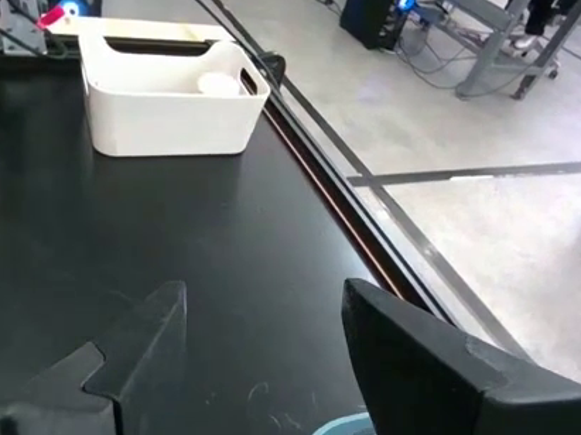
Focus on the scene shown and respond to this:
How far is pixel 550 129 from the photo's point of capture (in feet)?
10.768

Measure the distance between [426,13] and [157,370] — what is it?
3.882 m

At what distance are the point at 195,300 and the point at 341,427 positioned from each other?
0.555ft

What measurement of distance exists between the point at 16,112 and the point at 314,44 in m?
3.100

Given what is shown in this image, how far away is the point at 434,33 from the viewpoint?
12.662 feet

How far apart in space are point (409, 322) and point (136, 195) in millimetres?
400

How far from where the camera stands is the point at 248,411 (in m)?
0.316

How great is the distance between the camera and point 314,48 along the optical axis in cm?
329.2

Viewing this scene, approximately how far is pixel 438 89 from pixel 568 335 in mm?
1987

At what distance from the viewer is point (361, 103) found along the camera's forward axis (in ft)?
9.244

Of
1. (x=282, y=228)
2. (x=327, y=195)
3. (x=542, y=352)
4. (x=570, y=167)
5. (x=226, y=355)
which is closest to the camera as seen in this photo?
(x=226, y=355)

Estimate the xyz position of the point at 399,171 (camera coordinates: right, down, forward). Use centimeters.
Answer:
(52.1, -22.4, 235.2)

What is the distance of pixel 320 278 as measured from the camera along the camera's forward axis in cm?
43.4

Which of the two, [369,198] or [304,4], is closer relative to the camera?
[369,198]

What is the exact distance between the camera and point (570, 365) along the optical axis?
5.564ft

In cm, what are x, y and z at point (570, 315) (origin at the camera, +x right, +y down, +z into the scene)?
(105.7, 37.7, 189.6)

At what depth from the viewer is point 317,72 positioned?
2.989 metres

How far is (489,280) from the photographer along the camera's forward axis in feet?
6.287

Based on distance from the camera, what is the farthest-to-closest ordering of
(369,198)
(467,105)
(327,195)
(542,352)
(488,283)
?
(467,105) → (369,198) → (488,283) → (542,352) → (327,195)

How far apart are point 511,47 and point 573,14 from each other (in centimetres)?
40.0

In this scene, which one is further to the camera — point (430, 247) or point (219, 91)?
point (430, 247)

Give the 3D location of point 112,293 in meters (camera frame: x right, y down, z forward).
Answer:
(-0.142, 0.060, 0.350)
